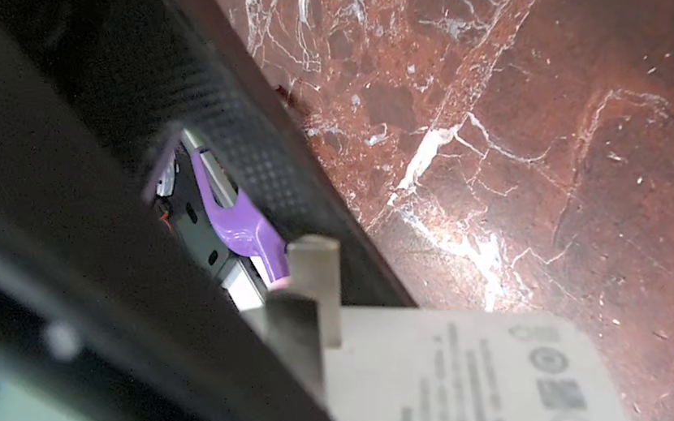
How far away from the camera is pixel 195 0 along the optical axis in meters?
0.090

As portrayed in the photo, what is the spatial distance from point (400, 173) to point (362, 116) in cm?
4.0

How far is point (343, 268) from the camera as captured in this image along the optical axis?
0.086 m

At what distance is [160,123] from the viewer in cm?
8.9

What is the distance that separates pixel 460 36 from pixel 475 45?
0.010 metres

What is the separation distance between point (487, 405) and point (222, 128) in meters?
0.053

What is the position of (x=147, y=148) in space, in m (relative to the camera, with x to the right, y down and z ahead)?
(-0.030, -0.009, 0.091)

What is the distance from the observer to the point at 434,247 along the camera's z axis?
276 mm

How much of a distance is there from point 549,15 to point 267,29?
0.594 feet

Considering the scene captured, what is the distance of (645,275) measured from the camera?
0.213m

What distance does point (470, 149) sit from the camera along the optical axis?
0.263m

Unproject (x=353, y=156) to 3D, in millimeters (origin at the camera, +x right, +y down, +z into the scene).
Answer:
(11, -28, 308)

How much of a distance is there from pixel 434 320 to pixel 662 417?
18.5 cm

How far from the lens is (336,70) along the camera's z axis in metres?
0.316

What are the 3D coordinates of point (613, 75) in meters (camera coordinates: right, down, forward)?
(0.117, -0.053, 0.221)

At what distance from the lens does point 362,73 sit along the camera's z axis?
30.4 cm

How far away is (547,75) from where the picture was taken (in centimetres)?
23.8

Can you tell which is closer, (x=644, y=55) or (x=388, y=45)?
(x=644, y=55)

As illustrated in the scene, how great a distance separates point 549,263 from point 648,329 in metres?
0.047
